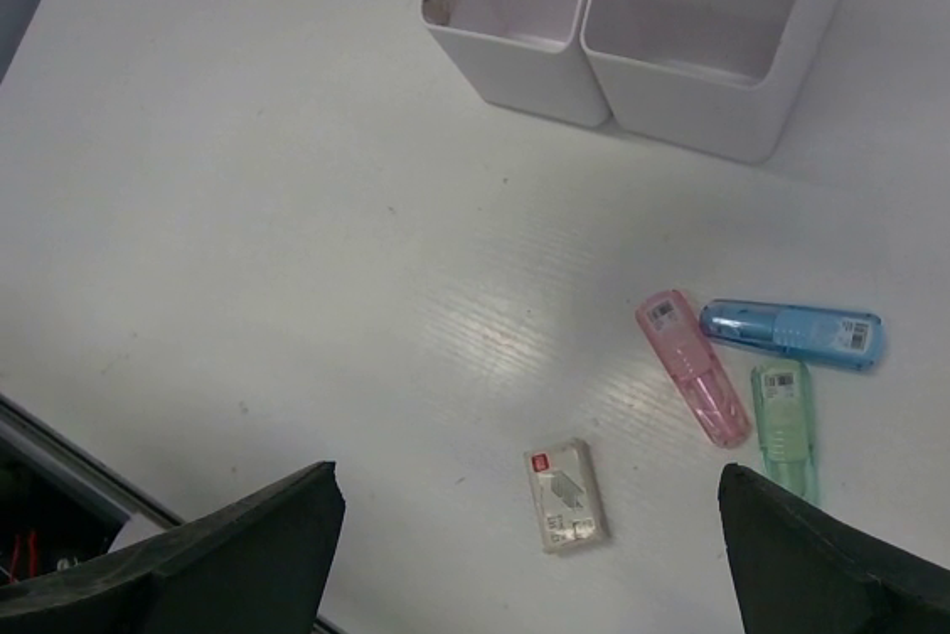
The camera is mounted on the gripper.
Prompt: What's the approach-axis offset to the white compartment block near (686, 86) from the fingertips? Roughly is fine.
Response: Around 223 mm to go.

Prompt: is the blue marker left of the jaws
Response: No

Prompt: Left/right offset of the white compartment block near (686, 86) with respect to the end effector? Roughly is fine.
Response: 65 mm to the right to line up with the white compartment block near (686, 86).

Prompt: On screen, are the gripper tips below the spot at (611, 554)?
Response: No.

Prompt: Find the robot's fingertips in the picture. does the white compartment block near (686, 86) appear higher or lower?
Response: In the picture, the white compartment block near (686, 86) appears higher than the robot's fingertips.

